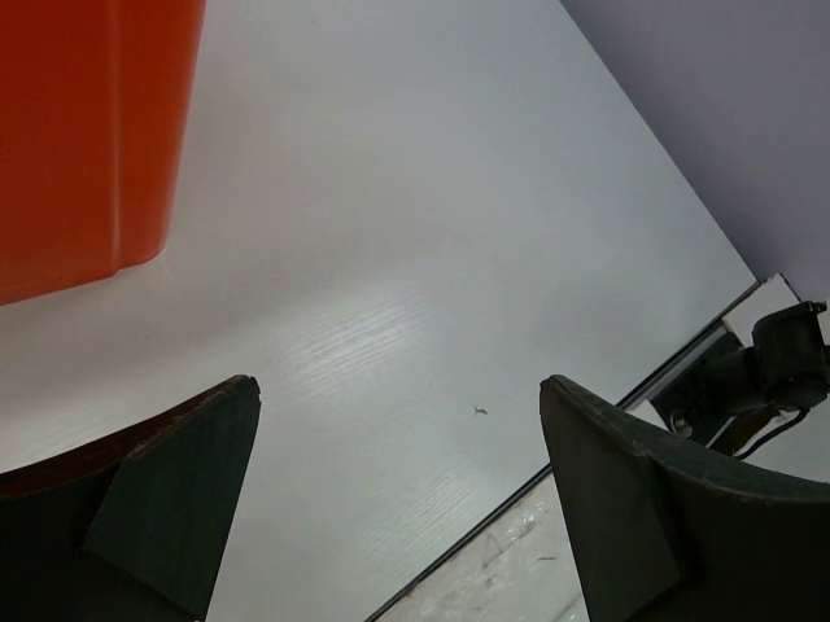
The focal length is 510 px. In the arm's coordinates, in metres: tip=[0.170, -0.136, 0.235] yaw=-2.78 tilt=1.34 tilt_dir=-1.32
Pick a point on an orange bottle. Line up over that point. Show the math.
Orange bottle: pixel (96, 71)
Spot straight below the gripper: (266, 472)
Offset right in the image ≈ -0.110 m
Offset up in the image ≈ 0.122 m
Image right, in the arm's axes = (cos(yaw), sin(yaw)) = (cos(-2.78), sin(-2.78)) = (-0.935, -0.354)
Image up, in the arm's axes = (-sin(yaw), cos(yaw)) = (0.354, -0.935)
Move = offset right × image right + offset up × image up = -0.110 × (-0.935, -0.354) + 0.122 × (0.354, -0.935) = (0.146, -0.075) m
Target = tip + move = (0.170, -0.136) + (0.146, -0.075) = (0.316, -0.211) m
Length of the move = √(0.146² + (-0.075)²) = 0.164 m
Already lined up (within 0.02 m)? 0.164 ≥ 0.02, so no
